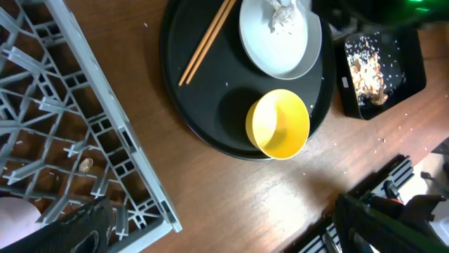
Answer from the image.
1. Tell me the sideways offset of the bowl at (278, 122) relative to the end effector.
Right: 10 cm
2. Tell me the along-axis distance from the gripper's tips to the bowl at (278, 122).
33 cm
